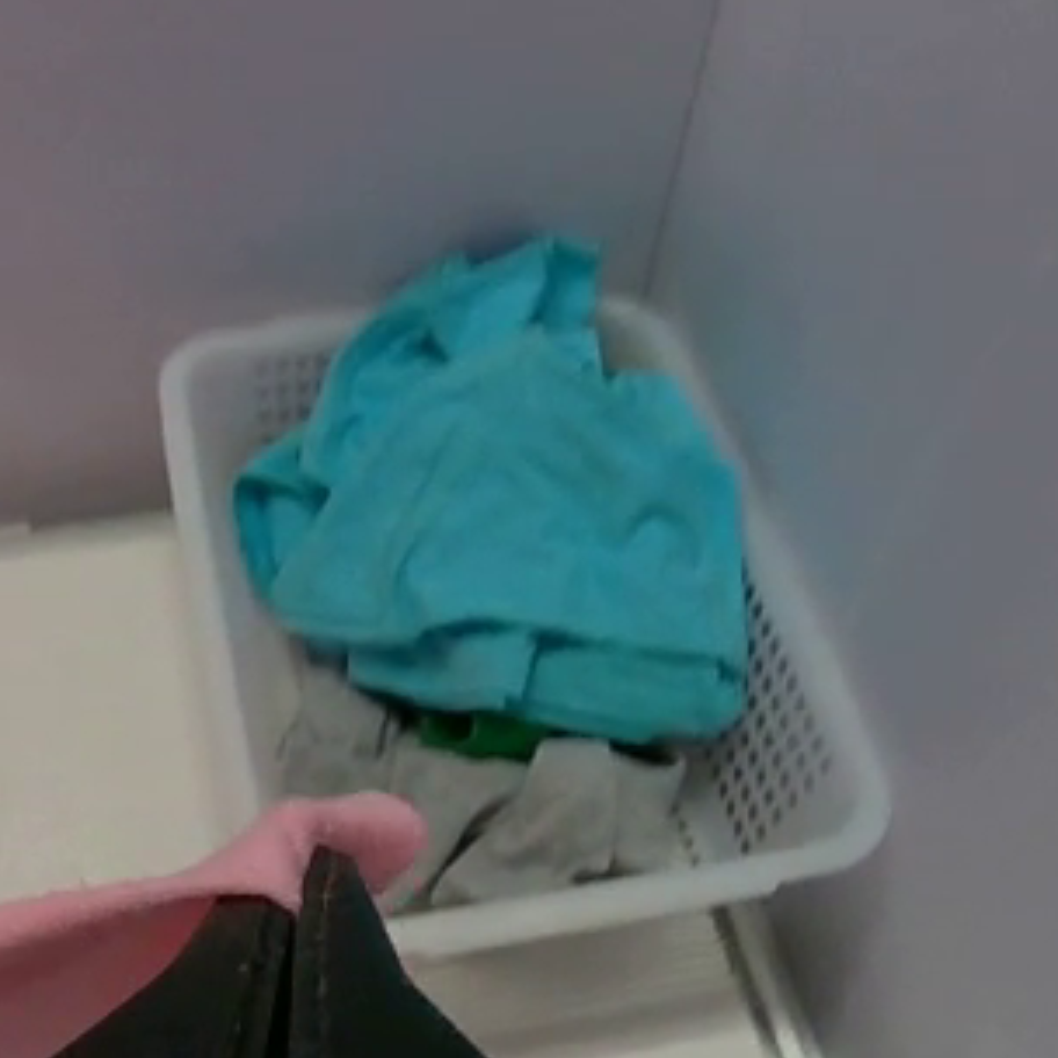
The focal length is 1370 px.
1. So how far away from us is the cloth at (492,520) in this picture?
About 61.8cm.
2. In the real world, how wide is the cloth at (492,520)?
Roughly 20.1cm.
